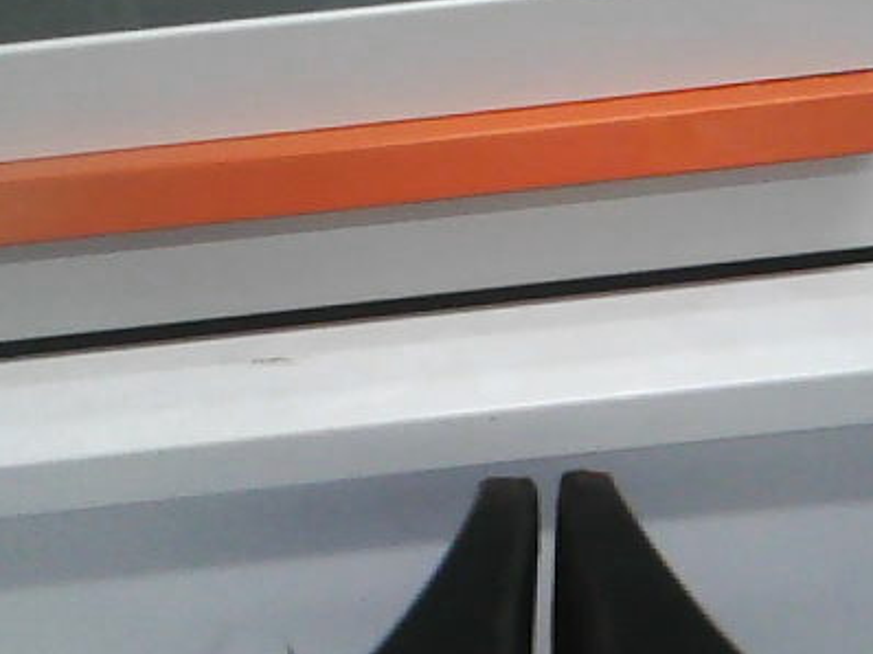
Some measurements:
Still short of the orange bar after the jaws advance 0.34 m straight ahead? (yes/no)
no
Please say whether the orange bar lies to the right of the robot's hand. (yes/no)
yes
